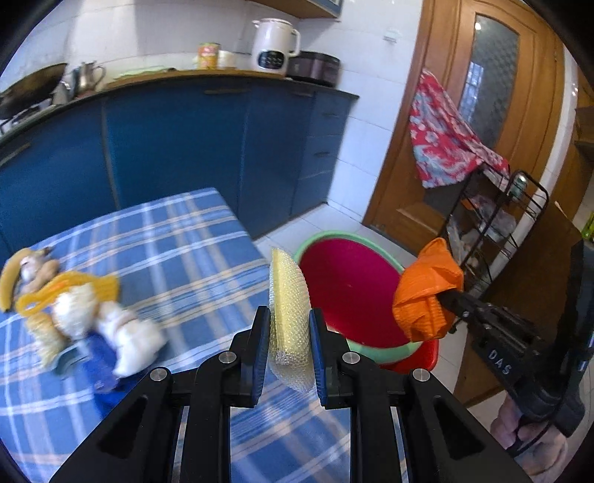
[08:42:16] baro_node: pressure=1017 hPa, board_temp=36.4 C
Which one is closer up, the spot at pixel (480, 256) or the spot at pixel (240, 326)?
The closer one is the spot at pixel (240, 326).

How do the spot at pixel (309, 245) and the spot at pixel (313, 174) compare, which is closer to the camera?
The spot at pixel (309, 245) is the nearer one.

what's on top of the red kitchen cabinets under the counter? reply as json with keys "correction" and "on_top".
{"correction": "the cabinets under the counter are blue, not red", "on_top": "a dark countertop with a white kettle and other kitchen items"}

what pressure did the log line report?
1017 hPa

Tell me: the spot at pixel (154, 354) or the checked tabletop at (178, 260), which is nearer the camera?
Going with the spot at pixel (154, 354).

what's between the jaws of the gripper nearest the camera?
a pale yellow, textured soft item

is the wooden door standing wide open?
no, the door looks shut.

